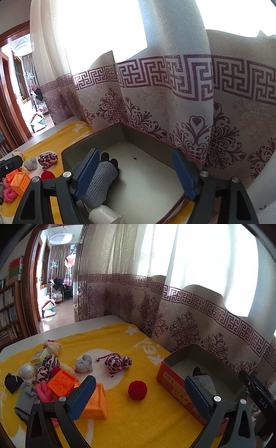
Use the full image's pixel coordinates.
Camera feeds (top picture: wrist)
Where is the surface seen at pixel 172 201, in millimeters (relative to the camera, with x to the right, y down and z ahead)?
(56, 139, 142)

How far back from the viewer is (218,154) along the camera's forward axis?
171mm

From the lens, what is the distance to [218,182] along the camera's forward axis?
0.061m

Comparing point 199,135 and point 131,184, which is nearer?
point 199,135

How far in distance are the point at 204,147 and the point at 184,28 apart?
0.147m

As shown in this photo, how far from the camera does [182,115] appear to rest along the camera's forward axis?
0.481 feet

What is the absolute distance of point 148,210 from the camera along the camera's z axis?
136mm

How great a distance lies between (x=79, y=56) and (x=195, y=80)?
0.327 metres

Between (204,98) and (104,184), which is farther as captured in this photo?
(104,184)

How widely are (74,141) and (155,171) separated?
30.9 cm

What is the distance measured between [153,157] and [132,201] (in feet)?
0.354

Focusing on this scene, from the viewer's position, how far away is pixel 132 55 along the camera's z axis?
0.609ft

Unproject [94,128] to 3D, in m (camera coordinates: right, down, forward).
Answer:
(-0.148, 0.057, 0.386)

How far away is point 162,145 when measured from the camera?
0.683ft

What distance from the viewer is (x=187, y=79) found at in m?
0.114

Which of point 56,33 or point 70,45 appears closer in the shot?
point 70,45

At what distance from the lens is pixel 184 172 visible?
0.257 feet
